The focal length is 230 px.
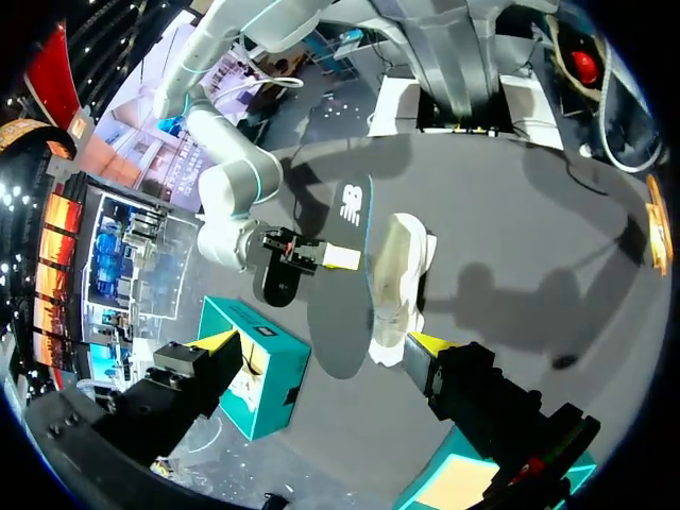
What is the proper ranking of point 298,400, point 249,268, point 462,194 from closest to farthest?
1. point 249,268
2. point 462,194
3. point 298,400

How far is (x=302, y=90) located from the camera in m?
2.38

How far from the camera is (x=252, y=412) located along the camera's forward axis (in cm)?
50.0

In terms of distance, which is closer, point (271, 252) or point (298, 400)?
point (271, 252)

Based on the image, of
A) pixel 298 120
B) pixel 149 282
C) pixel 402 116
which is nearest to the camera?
pixel 402 116

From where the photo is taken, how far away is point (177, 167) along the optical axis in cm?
174.1

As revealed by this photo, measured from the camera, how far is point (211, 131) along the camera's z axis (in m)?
0.41

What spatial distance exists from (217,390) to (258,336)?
0.47 meters

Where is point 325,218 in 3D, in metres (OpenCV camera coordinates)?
(-0.018, -0.098, 0.611)

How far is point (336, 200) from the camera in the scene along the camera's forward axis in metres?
0.30

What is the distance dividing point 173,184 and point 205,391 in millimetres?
2409

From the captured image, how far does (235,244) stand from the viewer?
0.34 meters

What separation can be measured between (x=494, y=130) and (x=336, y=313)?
0.90m

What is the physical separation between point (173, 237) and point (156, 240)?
1.45 m

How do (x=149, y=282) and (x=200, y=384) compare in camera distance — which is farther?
(x=149, y=282)

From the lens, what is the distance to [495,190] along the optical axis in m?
0.37

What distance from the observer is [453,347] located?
0.252 feet

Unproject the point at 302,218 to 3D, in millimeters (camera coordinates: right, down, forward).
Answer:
(-89, -107, 665)

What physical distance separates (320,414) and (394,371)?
9.64 inches

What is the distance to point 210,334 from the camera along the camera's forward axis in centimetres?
67.1

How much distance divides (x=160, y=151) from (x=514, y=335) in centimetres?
261.7

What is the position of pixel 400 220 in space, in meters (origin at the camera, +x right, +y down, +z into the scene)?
(0.113, -0.056, 0.361)
